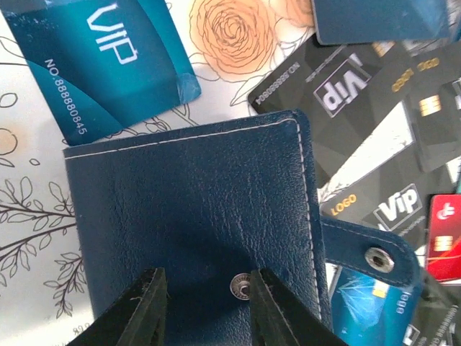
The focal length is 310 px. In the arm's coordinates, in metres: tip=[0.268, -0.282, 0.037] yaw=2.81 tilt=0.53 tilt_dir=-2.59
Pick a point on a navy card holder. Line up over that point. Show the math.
Navy card holder: at (196, 201)
Going straight down, the gripper lands at: (207, 283)
Gap right in the picture ≈ -0.002 m
Gap up in the picture ≈ 0.026 m
Picture right, in the arm's axes = (cos(yaw), sin(yaw)) = (cos(2.81), sin(2.81)) = (-0.946, 0.326)
Picture up, in the arm's axes = (-sin(yaw), cos(yaw)) = (-0.326, -0.946)
Move = gap right × picture right + gap up × picture up = -0.002 × (-0.946, 0.326) + 0.026 × (-0.326, -0.946) = (-0.007, -0.025) m
Goal = tip + move = (0.268, -0.282) + (-0.007, -0.025) = (0.261, -0.307) m
Distance to move = √((-0.007)² + (-0.025)²) = 0.026 m
Lined up before the move (within 0.02 m)? 0.026 ≥ 0.02, so no
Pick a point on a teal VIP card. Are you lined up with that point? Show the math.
Teal VIP card: at (103, 50)
Going straight down, the gripper lands at: (207, 283)
Gap right in the picture ≈ -0.028 m
Gap up in the picture ≈ 0.078 m
Picture right, in the arm's axes = (cos(yaw), sin(yaw)) = (cos(2.81), sin(2.81)) = (-0.946, 0.326)
Picture up, in the arm's axes = (-sin(yaw), cos(yaw)) = (-0.326, -0.946)
Move = gap right × picture right + gap up × picture up = -0.028 × (-0.946, 0.326) + 0.078 × (-0.326, -0.946) = (0.001, -0.083) m
Goal = tip + move = (0.268, -0.282) + (0.001, -0.083) = (0.269, -0.365) m
Distance to move = √(0.001² + (-0.083)²) = 0.083 m
Lined up (within 0.02 m)? 0.083 ≥ 0.02, so no
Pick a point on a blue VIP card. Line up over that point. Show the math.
Blue VIP card: at (372, 306)
Going straight down, the gripper lands at: (207, 283)
Gap right in the picture ≈ 0.097 m
Gap up in the picture ≈ -0.036 m
Picture right, in the arm's axes = (cos(yaw), sin(yaw)) = (cos(2.81), sin(2.81)) = (-0.946, 0.326)
Picture up, in the arm's axes = (-sin(yaw), cos(yaw)) = (-0.326, -0.946)
Move = gap right × picture right + gap up × picture up = 0.097 × (-0.946, 0.326) + (-0.036) × (-0.326, -0.946) = (-0.080, 0.066) m
Goal = tip + move = (0.268, -0.282) + (-0.080, 0.066) = (0.188, -0.216) m
Distance to move = √((-0.080)² + 0.066²) = 0.104 m
Lined up before the move (within 0.02 m)? 0.104 ≥ 0.02, so no
